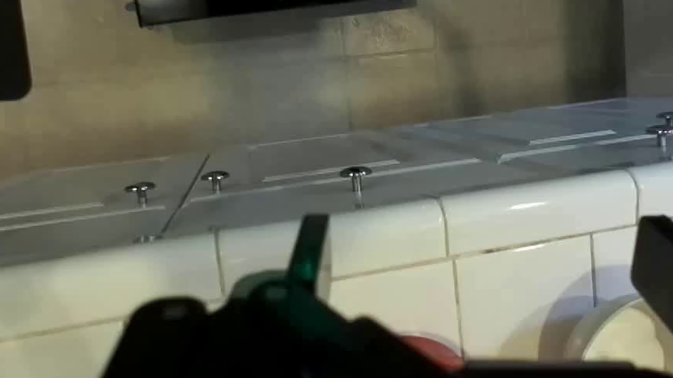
distance camera to the spot at pixel <312, 19> (feet): 4.3
viewer distance to the spot at pixel <189, 143> (feet): 4.3
the spot at pixel <196, 87> z distance from camera (feet): 4.3
range to the spot at pixel <333, 56> (feet): 4.4
